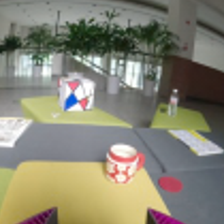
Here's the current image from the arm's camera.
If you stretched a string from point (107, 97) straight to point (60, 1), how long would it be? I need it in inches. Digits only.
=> 179.8
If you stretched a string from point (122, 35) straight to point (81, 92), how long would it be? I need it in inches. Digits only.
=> 132.7
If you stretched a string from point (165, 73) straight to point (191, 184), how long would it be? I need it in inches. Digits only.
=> 188.1
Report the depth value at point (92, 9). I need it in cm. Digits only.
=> 697.1
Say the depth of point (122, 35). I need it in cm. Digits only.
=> 415.5
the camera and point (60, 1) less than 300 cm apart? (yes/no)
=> No
